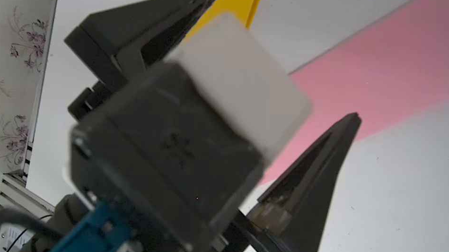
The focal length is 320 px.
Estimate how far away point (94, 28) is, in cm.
13.5
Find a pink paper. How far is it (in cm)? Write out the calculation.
Location: (429, 51)
Opposite edges: (345, 40), (388, 126)
Span in the image = √((388 − 345)² + (126 − 40)²) = 96 px
Real span ≈ 10.7 cm
Distance from the camera = focal length × real span / span in the image = 320 × 10.7 / 96 = 35.7 cm
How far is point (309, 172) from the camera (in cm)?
15.3
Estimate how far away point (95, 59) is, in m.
0.141
